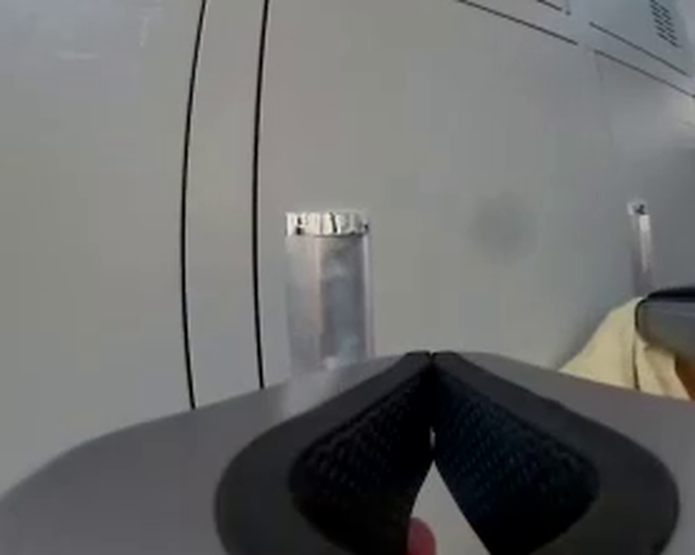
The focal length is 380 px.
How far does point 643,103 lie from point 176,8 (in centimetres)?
41.7

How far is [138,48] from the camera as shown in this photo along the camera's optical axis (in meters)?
0.15

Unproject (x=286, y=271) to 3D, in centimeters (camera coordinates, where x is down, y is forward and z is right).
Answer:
(-0.3, 18.1, -2.9)

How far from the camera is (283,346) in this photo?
18.4 centimetres

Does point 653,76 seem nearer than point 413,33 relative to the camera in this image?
No

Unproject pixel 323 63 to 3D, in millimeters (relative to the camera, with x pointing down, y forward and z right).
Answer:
(-109, 175, -16)

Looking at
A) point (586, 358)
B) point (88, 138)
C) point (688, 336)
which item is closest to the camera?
point (88, 138)

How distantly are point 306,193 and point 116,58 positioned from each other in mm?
109

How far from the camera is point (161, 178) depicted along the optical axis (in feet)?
0.52

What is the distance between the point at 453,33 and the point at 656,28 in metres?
0.36

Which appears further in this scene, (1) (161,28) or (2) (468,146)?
(2) (468,146)

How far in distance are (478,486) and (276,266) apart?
12.3 cm

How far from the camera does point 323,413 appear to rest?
8.5cm

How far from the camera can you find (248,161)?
17.0cm

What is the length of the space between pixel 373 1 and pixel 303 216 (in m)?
0.13

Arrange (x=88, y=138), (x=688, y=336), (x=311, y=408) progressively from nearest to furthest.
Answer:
1. (x=311, y=408)
2. (x=88, y=138)
3. (x=688, y=336)

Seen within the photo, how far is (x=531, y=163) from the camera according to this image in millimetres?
228

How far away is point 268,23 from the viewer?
163 millimetres

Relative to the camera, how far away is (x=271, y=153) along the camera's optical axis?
0.17 m

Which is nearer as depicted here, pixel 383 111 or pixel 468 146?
pixel 383 111

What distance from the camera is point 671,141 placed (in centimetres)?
30.4

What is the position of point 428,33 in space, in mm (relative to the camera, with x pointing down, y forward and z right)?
(-148, 193, 46)
